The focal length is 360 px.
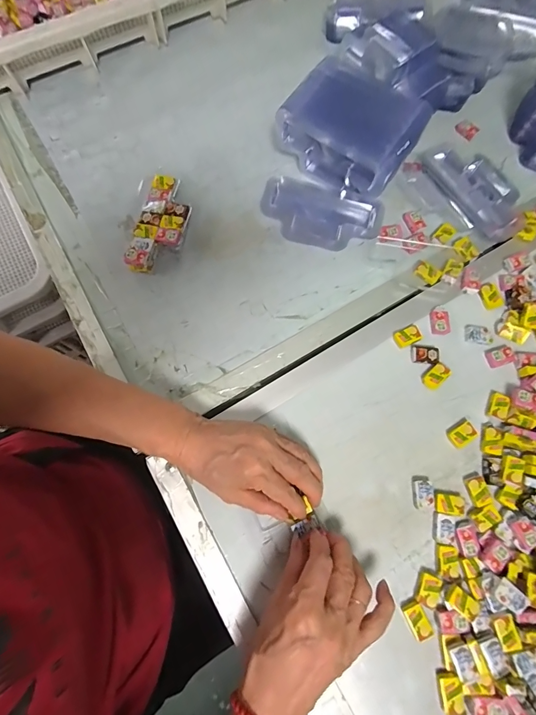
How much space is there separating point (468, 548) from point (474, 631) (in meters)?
0.064

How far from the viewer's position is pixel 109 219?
446 mm

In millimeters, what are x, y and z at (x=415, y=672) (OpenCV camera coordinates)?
(125, 266, 307)

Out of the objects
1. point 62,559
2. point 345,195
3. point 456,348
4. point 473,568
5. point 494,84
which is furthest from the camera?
point 494,84

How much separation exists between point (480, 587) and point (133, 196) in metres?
0.552

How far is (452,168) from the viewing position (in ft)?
1.454

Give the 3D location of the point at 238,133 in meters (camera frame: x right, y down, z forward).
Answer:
(-0.038, -0.292, 0.473)

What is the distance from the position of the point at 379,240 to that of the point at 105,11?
0.445 metres

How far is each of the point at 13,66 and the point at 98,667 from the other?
0.665 m

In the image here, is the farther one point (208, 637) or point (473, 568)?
point (208, 637)

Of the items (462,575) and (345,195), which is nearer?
(462,575)

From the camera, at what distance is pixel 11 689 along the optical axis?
0.176 metres

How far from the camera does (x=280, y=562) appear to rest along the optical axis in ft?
1.082

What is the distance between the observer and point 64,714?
7.94 inches

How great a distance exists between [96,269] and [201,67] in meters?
0.336

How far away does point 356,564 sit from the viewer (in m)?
0.298

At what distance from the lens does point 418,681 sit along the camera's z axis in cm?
30.5

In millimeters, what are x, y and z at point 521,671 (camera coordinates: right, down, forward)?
(207, 256, 297)

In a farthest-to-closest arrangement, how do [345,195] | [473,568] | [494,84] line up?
[494,84], [345,195], [473,568]

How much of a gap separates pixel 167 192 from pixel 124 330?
17.1 centimetres

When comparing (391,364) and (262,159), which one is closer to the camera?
(391,364)

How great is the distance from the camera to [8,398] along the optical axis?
28.1 cm

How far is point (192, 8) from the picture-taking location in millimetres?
517
